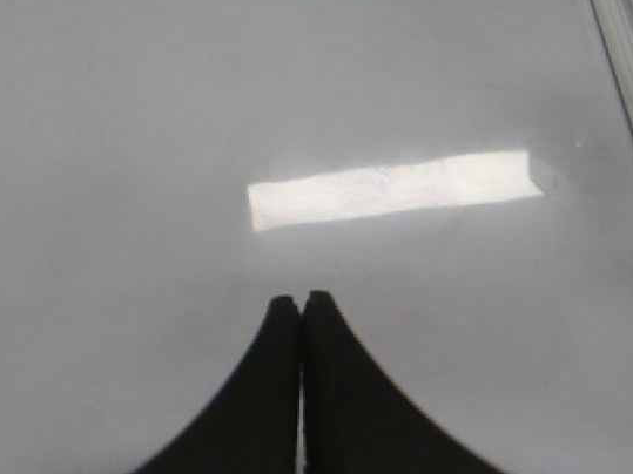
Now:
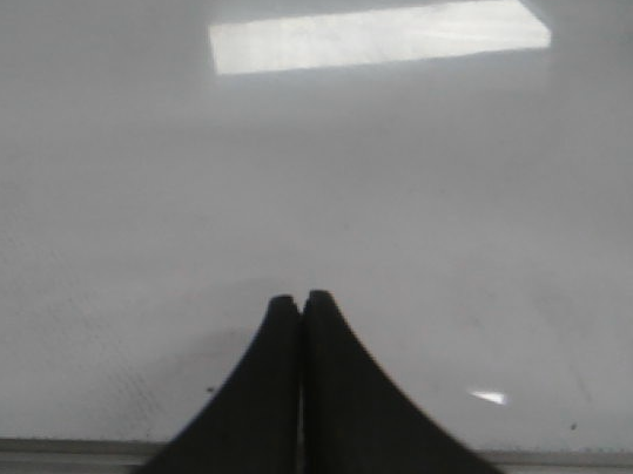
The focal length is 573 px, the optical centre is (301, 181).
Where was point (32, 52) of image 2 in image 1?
[116, 290]
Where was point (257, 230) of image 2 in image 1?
hidden
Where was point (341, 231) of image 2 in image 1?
hidden
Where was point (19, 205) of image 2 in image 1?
[99, 430]
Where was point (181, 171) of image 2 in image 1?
hidden
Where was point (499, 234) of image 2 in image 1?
[530, 451]
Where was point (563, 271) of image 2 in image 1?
out of view
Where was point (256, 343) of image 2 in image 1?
on the gripper
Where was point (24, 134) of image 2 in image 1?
[106, 363]
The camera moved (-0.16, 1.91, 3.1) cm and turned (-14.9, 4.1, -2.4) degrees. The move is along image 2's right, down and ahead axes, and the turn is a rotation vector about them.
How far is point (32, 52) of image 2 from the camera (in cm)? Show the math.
Same point in image 1: (116, 290)
Lens distortion: small
With the camera's turn undone = (116, 290) rotated by (14.9, -4.1, 2.4) degrees = (71, 132)
Parallax in y = 132 − 52 = 80 px
Pixels from centre = 132 − 181 = -49 px
Depth = (focal length × move down − pixels from centre × move ahead) ÷ parallax = (573 × 1.91 − (-49) × 3.1) ÷ 80 = (1094.43 − (-151.9)) ÷ 80 = 1246.33 ÷ 80 = 15.6 cm
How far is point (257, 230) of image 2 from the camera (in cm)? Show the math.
Same point in image 1: hidden, so can't triangulate
Depth ≈ 14.9 cm
